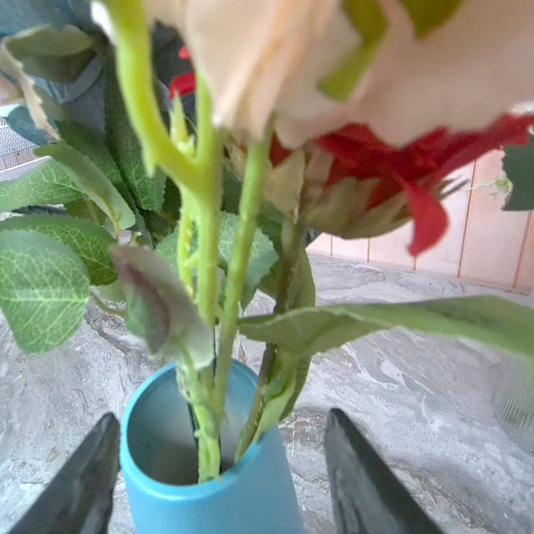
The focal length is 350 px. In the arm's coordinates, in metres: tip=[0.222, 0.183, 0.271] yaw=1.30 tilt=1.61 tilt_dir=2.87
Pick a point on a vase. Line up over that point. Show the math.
Vase: pixel (238, 510)
Where the gripper would land: below the image
Error right in the image ≈ -0.002 m
Error up in the image ≈ 0.016 m
Image right, in the arm's axes = (cos(yaw), sin(yaw)) = (cos(1.30), sin(1.30)) = (0.267, 0.964)
Image up, in the arm's axes = (-sin(yaw), cos(yaw)) = (-0.964, 0.267)
Move = error right · image right + error up · image up = -0.002 · (0.267, 0.964) + 0.016 · (-0.964, 0.267) = (-0.016, 0.002) m
Target = tip + move = (0.222, 0.183) + (-0.016, 0.002) = (0.206, 0.185) m
Distance to move = √((-0.016)² + 0.002²) = 0.016 m
Lined up before the move (within 0.02 m)? 0.016 < 0.02, so yes
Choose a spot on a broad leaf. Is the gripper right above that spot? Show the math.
Broad leaf: pixel (34, 270)
Where the gripper would land: below the image
Error right in the image ≈ -0.052 m
Error up in the image ≈ 0.032 m
Image right, in the arm's axes = (cos(yaw), sin(yaw)) = (cos(1.30), sin(1.30)) = (0.267, 0.964)
Image up, in the arm's axes = (-sin(yaw), cos(yaw)) = (-0.964, 0.267)
Move = error right · image right + error up · image up = -0.052 · (0.267, 0.964) + 0.032 · (-0.964, 0.267) = (-0.045, -0.042) m
Target = tip + move = (0.222, 0.183) + (-0.045, -0.042) = (0.177, 0.141) m
Distance to move = √((-0.045)² + (-0.042)²) = 0.062 m
Lined up (within 0.02 m)? 0.062 ≥ 0.02, so no
